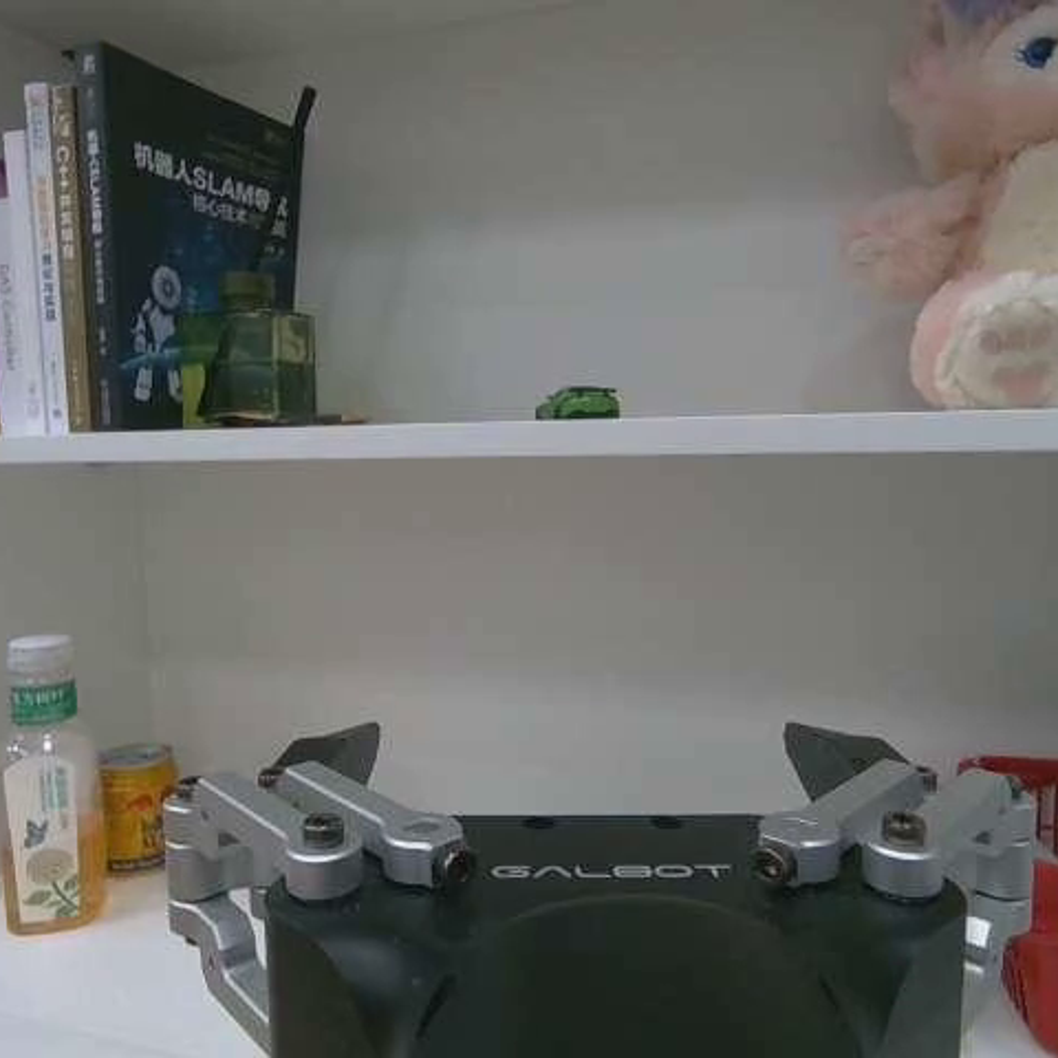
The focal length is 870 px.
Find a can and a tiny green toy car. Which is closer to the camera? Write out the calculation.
Can: pixel (135, 772), depth ~ 66.7 cm
Tiny green toy car: pixel (583, 402), depth ~ 51.1 cm
Depths: 51.1 < 66.7
Closer to the camera: tiny green toy car
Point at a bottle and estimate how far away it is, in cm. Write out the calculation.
Location: (54, 858)
Endpoints: (54, 635), (54, 931)
Apparent size = 931 - 635 = 296 px
Real size ~ 20.5 cm
Distance from the camera = focal length * real size / apparent size = 870 * 20.5 / 296 = 60.3 cm
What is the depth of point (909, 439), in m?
0.385
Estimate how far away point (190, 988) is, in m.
0.534
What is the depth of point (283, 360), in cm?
61.1
